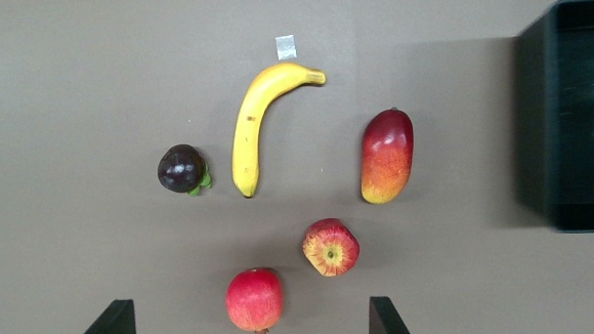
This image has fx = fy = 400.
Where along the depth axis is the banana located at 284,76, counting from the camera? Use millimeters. roughly 493 mm
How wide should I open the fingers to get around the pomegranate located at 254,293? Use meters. roughly 0.071 m
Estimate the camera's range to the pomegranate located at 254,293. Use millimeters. roughly 500 mm
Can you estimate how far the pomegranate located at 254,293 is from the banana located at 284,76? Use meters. roughly 0.275 m
